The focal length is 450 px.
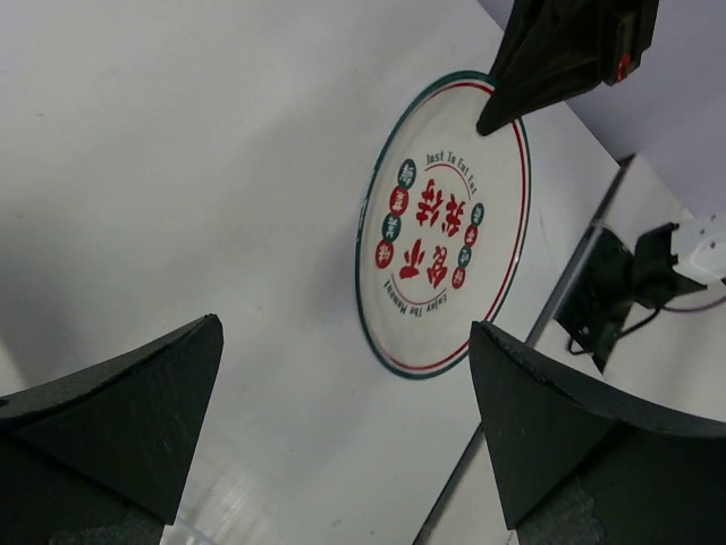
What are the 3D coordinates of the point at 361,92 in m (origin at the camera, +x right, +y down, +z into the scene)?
(0.000, -0.233, 0.564)

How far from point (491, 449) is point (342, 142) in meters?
0.463

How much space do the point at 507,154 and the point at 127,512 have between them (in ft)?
1.062

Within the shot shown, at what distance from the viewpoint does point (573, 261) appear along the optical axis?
2.122 ft

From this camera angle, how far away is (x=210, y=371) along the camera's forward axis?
0.462 feet

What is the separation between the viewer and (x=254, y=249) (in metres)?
0.462

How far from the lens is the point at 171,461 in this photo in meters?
0.113

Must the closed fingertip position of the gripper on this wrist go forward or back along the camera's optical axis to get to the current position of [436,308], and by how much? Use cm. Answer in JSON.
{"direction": "forward", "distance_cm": 17.1}

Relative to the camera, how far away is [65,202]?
0.399 m

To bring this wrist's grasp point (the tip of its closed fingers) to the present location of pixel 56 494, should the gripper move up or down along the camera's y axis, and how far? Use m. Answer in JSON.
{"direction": "down", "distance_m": 0.018}

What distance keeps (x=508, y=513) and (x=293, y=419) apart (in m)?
0.354

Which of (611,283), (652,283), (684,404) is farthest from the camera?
(684,404)

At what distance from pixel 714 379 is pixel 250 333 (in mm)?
755

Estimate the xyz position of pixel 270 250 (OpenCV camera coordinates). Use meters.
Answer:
(-0.095, -0.026, 0.468)

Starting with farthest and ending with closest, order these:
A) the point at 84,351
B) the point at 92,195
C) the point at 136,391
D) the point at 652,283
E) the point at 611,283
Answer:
the point at 611,283 → the point at 652,283 → the point at 92,195 → the point at 84,351 → the point at 136,391

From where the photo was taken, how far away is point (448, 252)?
32.0 centimetres

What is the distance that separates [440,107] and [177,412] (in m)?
0.220

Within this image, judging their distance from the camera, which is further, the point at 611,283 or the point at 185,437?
the point at 611,283

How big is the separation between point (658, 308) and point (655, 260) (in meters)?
0.069

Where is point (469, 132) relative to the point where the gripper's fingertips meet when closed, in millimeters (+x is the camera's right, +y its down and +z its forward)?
(78, -113, 146)

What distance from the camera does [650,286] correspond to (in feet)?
1.779

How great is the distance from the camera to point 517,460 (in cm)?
10.5

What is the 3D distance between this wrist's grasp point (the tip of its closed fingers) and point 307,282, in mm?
331

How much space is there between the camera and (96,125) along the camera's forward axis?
425mm

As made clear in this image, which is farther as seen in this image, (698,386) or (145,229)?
(698,386)

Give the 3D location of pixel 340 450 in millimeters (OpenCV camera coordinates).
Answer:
(-21, 178, 450)
